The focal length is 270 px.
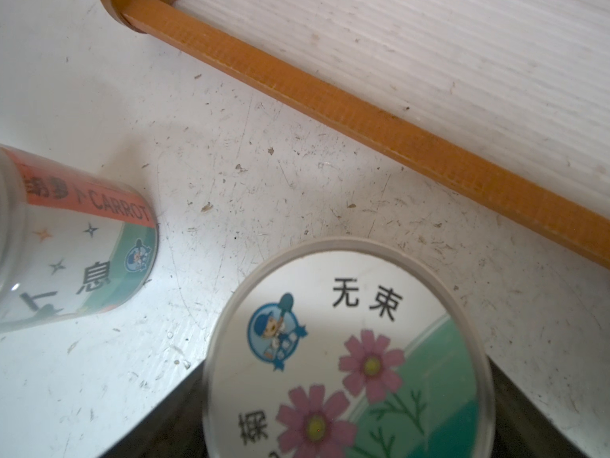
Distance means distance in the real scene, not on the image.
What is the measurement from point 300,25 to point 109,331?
227 millimetres

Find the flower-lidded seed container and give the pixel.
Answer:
(347, 359)

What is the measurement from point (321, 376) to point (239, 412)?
25 millimetres

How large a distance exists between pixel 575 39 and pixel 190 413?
0.271 m

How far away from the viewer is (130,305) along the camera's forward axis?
18.7 cm

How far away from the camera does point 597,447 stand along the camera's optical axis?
0.125m

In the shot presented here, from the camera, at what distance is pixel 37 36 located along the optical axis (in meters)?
0.229

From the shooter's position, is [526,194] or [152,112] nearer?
[526,194]

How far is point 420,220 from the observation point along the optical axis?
15.6 centimetres

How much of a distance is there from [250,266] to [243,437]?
10.3 centimetres

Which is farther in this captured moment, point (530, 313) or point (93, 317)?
point (93, 317)

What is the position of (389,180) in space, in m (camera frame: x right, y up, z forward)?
(0.054, 0.029, 0.162)

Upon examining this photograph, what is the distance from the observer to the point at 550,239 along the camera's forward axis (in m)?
0.139

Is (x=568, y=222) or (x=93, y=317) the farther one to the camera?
(x=93, y=317)

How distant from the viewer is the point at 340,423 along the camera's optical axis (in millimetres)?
73

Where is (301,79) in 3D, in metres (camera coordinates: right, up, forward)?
(-0.001, 0.085, 0.161)

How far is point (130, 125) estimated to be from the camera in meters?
0.202

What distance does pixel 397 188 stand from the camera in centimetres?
16.0
